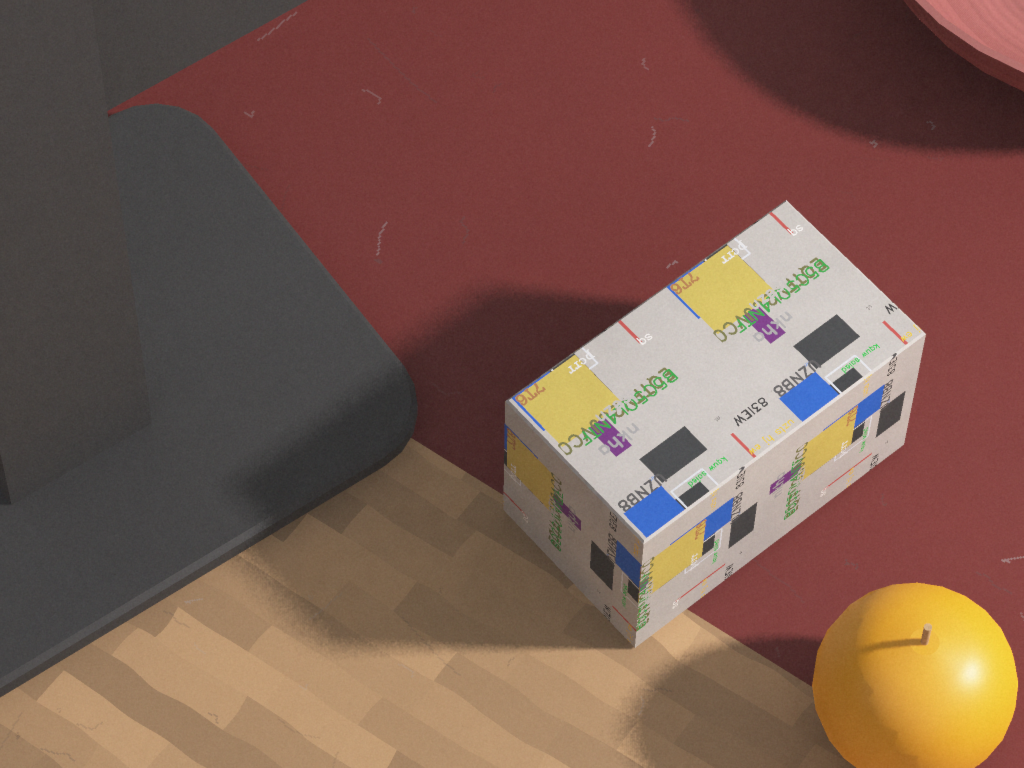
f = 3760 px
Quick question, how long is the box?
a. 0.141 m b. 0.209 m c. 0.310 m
a.
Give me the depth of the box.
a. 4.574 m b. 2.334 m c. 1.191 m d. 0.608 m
c.
